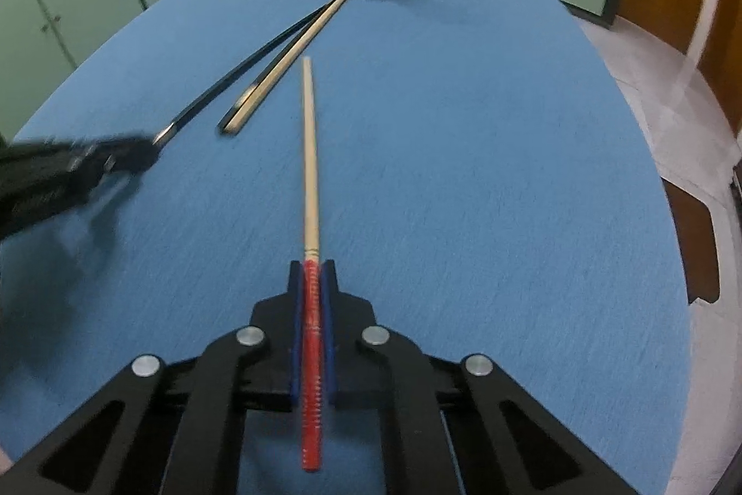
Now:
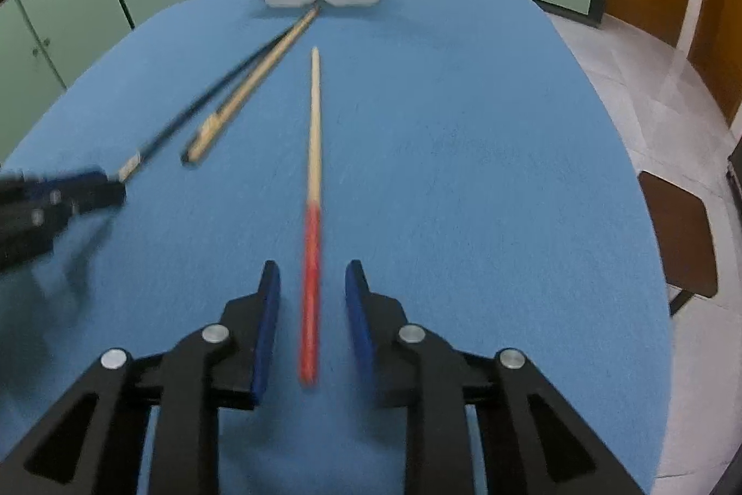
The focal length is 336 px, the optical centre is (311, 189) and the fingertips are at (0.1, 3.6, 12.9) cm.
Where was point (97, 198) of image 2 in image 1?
[131, 160]
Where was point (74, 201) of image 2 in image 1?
[111, 157]
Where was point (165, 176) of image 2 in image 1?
[200, 145]
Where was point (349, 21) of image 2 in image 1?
[381, 3]
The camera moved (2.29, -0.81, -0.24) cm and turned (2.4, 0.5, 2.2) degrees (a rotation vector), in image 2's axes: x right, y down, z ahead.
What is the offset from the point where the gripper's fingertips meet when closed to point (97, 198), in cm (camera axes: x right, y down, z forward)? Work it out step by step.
Same point in image 1: (131, 160)
Lens distortion: too large to triangulate
Depth ≈ 16.2 cm
Right of the camera ≈ -12.1 cm
Down from the camera ≈ 0.5 cm
Offset = (right, down, depth) − fingertips = (-12.1, 0.5, 16.2) − (0.1, 3.6, 12.9) = (-12.2, -3.1, 3.3) cm
Would closing now pinch that exact spot? no
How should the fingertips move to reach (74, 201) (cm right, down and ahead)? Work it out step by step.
Same point in image 1: (111, 157)
Lens distortion: too large to triangulate
Depth ≈ 14.3 cm
Right of the camera ≈ -12.4 cm
Down from the camera ≈ 0.6 cm
Offset = (right, down, depth) − fingertips = (-12.4, 0.6, 14.3) − (0.1, 3.6, 12.9) = (-12.5, -3.0, 1.4) cm
Would closing now pinch that exact spot? no
